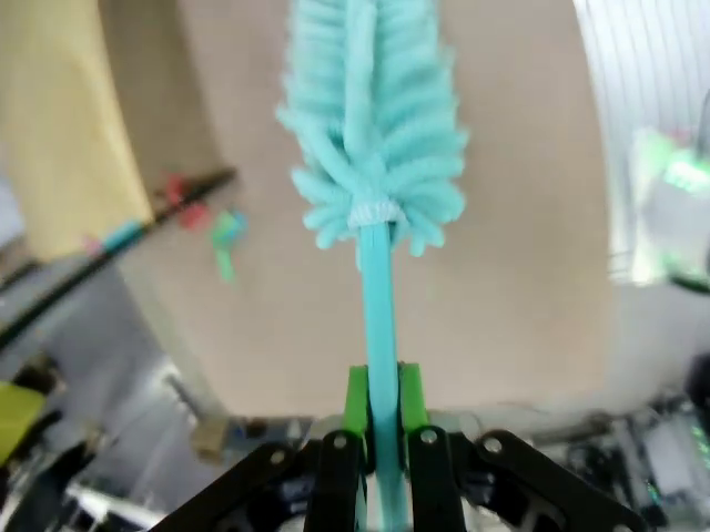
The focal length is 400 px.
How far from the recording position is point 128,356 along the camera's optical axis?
80.10 inches

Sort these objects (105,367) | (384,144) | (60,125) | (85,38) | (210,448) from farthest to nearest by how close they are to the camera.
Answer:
(105,367) > (210,448) > (60,125) > (85,38) > (384,144)

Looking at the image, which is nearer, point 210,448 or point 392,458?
point 392,458

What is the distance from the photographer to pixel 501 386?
1.704 ft

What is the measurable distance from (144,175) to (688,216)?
2.288ft

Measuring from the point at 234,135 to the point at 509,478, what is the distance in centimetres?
42.7

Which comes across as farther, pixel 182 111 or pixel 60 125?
pixel 182 111

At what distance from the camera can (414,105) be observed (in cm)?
11.9

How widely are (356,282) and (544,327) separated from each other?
0.241 m

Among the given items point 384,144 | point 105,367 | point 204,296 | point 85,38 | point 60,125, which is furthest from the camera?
point 105,367

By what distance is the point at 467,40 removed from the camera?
333 millimetres

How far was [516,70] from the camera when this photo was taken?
337 mm

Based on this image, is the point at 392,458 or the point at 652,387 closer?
the point at 392,458

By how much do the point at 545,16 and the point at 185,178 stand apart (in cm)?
43.9

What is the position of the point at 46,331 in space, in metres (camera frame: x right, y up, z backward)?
(-2.131, -0.404, -2.132)

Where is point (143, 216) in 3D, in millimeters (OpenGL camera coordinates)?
(-175, 46, -294)

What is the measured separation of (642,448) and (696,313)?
692 millimetres

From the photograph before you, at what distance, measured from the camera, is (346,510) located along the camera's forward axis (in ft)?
0.259

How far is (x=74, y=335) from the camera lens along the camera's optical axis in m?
2.066

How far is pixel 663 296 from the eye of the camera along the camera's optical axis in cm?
128.5

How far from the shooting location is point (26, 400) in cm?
198.9

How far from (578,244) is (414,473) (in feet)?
1.321

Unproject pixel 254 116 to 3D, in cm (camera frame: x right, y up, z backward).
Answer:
(-11.3, 16.8, -40.3)
